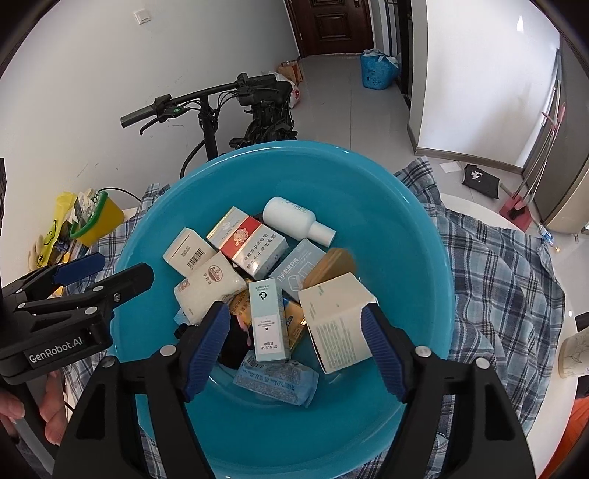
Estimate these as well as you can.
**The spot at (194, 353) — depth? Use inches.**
3

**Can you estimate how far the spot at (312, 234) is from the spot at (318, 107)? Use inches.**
79

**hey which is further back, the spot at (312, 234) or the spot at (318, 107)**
spot at (318, 107)

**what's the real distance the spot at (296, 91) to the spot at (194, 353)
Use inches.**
92

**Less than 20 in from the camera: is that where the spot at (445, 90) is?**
no

